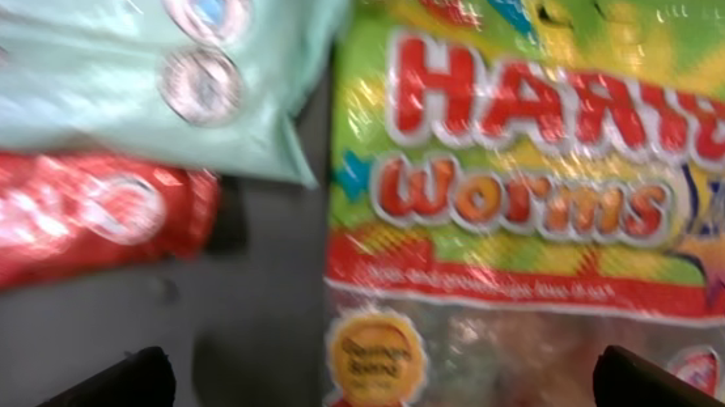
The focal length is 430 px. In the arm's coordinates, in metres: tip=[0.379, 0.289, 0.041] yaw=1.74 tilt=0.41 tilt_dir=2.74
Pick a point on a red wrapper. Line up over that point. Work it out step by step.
Red wrapper: at (72, 213)
Going straight down, the gripper lands at: (368, 344)
Offset right in the picture ≈ -0.063 m
Offset up in the picture ≈ 0.035 m
Picture right, in the arm's axes = (cos(yaw), sin(yaw)) = (cos(1.74), sin(1.74)) = (-0.168, 0.986)
Picture up, in the arm's axes = (-sin(yaw), cos(yaw)) = (-0.986, -0.168)
Move = offset right * picture right + offset up * picture up = -0.063 * (-0.168, 0.986) + 0.035 * (-0.986, -0.168) = (-0.024, -0.068) m
New position = tip + move = (0.379, 0.289) + (-0.024, -0.068) = (0.355, 0.221) m
Distance to move = sqrt((-0.024)^2 + (-0.068)^2) = 0.072 m
Lined up before the move (within 0.02 m)? 0.072 >= 0.02, so no
